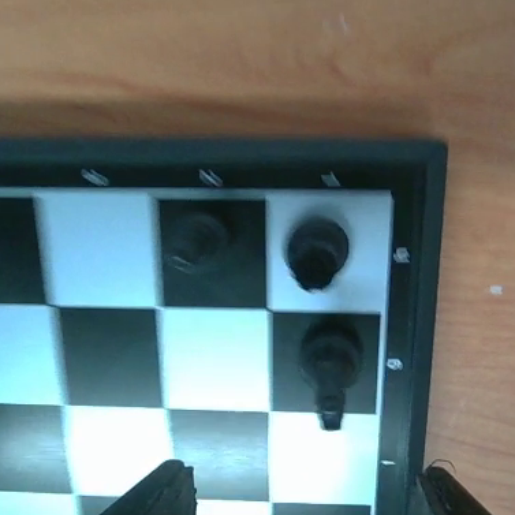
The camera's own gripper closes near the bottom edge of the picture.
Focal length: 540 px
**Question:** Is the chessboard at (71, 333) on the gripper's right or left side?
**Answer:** Left.

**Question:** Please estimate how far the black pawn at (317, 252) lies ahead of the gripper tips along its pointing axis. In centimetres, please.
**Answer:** 6.2 cm.

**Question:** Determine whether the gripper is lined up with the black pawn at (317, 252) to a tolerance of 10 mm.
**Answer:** No.

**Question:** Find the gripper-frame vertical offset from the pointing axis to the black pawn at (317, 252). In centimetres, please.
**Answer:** 2.3 cm up.

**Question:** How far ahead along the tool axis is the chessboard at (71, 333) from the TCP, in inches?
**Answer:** 2.6 in.

